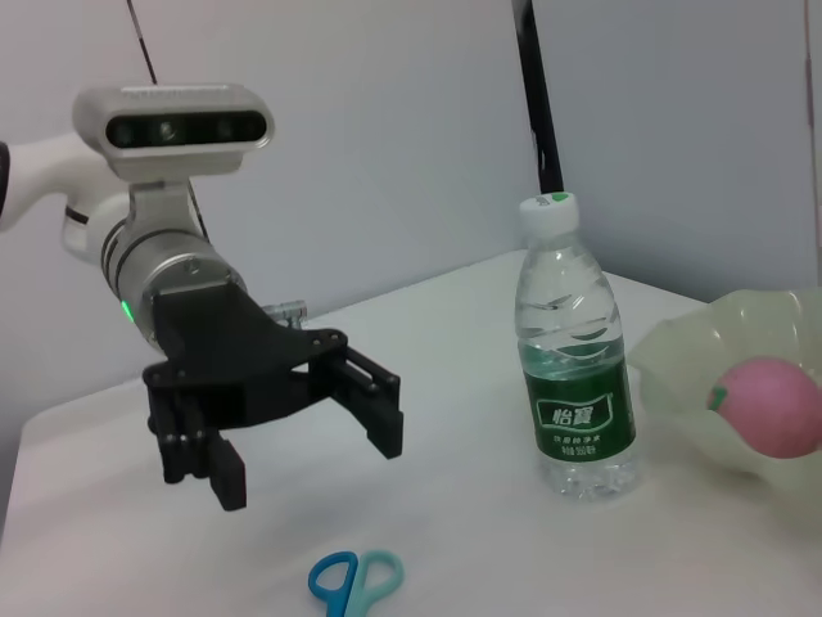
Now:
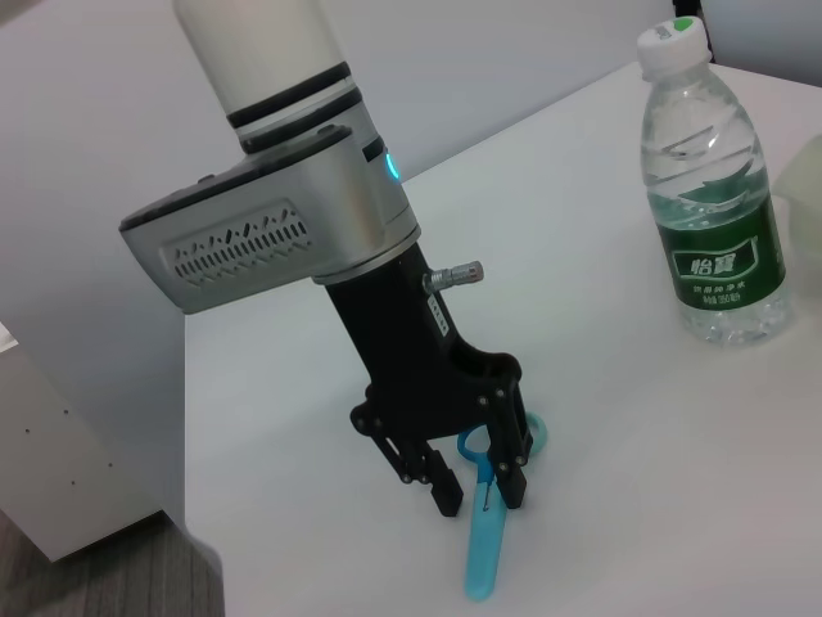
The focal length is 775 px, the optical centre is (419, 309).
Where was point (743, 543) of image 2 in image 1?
out of view
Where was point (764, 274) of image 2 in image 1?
[617, 430]
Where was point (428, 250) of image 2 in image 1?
hidden
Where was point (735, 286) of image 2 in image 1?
[591, 438]
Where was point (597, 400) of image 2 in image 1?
[456, 544]
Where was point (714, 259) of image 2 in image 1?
[574, 410]
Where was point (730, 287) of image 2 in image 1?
[586, 439]
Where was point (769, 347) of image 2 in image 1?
[620, 504]
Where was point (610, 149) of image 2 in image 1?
[482, 321]
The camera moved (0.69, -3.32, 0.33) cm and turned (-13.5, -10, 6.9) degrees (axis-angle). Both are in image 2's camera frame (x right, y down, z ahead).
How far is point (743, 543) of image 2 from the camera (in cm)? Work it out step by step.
Match in image 1: out of view, so can't triangulate
Depth by eye ≈ 34.2 cm
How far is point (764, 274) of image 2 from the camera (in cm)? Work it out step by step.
Match in image 1: (617, 430)
Lens distortion: small
Corrected for the turn = (617, 430) rotated by (13.5, 10, -6.9) degrees = (771, 213)
Shift in y = 213 − 274 = -61 px
Pixels from centre = 213 − 309 = -96 px
Depth = (focal length × move down − pixels from centre × move ahead) ÷ shift = (775 × (-3.32) − (-96) × 0.33) ÷ (-61) = (-2573 − (-31.68)) ÷ (-61) = -2541.32 ÷ (-61) = 41.7 cm
